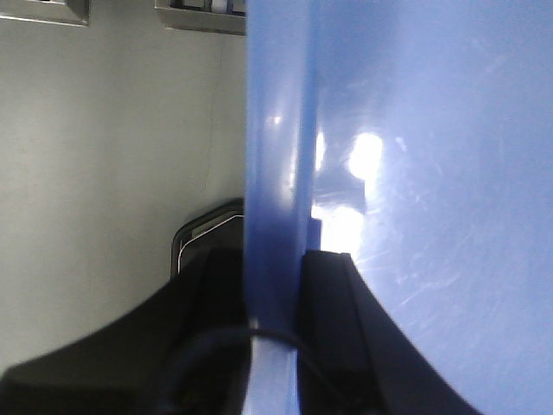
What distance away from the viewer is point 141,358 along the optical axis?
64 mm

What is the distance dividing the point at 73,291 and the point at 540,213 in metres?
1.063

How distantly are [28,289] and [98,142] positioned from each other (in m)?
0.400

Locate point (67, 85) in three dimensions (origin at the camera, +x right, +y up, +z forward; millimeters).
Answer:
(-415, 216, 897)

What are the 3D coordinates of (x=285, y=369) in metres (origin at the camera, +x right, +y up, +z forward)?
(0.005, -0.046, 0.108)

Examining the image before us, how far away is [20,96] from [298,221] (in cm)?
101.2

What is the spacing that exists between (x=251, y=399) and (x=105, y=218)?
37.18 inches

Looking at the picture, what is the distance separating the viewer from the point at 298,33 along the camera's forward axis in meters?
0.096

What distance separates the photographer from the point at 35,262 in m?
1.002

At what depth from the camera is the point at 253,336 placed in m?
0.093

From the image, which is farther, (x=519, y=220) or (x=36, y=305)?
(x=36, y=305)

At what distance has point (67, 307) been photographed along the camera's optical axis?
1.042 m

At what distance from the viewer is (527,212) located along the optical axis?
0.183 metres

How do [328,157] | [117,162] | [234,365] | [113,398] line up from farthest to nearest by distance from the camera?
[117,162] > [328,157] > [234,365] > [113,398]

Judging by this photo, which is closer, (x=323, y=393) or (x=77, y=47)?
(x=323, y=393)

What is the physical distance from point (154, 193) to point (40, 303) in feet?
1.284

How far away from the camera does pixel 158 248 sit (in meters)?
1.075

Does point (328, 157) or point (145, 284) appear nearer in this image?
point (328, 157)

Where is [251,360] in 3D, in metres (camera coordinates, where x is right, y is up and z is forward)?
(-0.003, -0.039, 0.097)

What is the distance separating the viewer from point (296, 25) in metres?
0.096

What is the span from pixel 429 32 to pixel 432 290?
0.104 metres

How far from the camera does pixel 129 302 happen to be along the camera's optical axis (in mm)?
1154

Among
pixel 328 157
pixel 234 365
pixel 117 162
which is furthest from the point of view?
pixel 117 162
